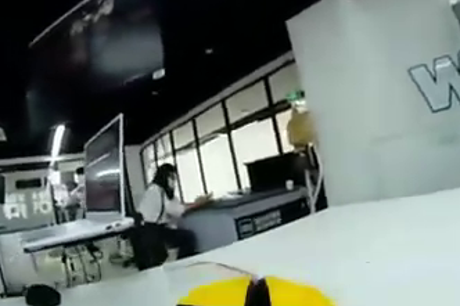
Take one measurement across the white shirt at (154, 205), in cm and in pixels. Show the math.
Physical span ≈ 37.2 cm
Edges: (142, 196), (173, 220)
Span in the image = sqrt((173 - 142)^2 + (220 - 196)^2) = 39 px
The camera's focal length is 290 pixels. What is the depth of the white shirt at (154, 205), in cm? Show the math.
Depth = focal length * physical span / span in the image = 290 * 37.2 / 39 = 276.6 cm
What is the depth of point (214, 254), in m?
0.74
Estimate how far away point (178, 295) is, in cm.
44.5
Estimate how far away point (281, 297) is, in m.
0.09
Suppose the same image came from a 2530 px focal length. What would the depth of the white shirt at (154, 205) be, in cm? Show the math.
Depth = focal length * physical span / span in the image = 2530 * 37.2 / 39 = 2413.2 cm
